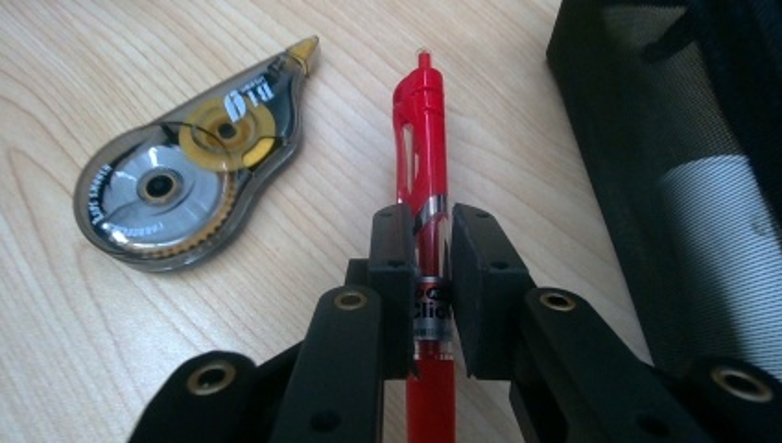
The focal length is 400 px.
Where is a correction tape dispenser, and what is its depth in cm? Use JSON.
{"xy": [183, 181], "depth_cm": 12.4}
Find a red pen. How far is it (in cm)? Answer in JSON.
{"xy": [419, 198], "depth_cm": 11.2}
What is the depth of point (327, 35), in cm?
17.0
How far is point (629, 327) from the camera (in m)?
0.12
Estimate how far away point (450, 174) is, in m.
0.14
